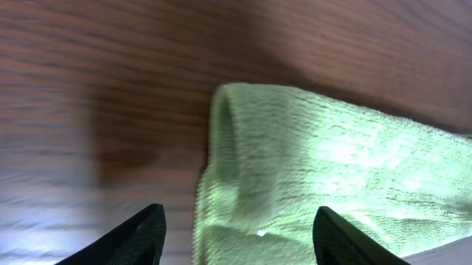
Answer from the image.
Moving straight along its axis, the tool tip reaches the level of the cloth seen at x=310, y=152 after two inches.
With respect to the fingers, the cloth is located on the right.
